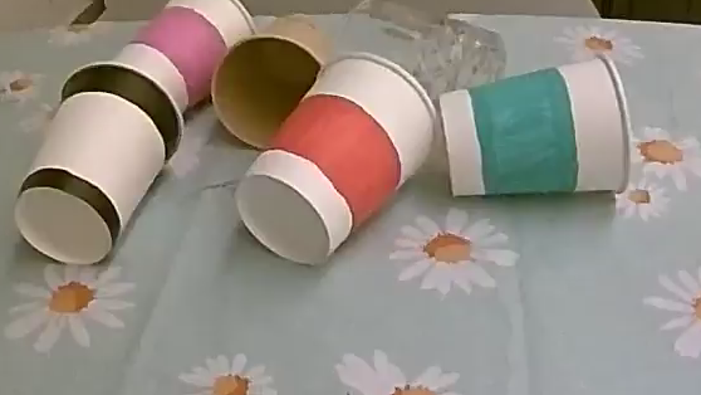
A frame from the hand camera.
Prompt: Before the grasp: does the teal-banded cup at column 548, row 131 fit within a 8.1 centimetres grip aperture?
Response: Yes

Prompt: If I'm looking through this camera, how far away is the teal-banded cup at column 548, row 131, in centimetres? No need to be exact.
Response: I'd estimate 36 centimetres.

